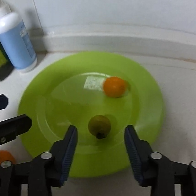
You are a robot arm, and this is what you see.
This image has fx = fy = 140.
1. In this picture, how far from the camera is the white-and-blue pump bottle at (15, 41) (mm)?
Approximately 223 mm.
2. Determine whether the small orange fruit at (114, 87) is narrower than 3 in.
yes
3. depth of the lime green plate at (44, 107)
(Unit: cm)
About 21.1 cm.
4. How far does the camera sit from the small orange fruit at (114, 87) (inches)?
The camera is 8.0 in from the small orange fruit at (114, 87).
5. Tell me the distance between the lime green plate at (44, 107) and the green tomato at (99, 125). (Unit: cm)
Estimated: 10.1 cm.
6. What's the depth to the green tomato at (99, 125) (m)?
Approximately 0.165 m.
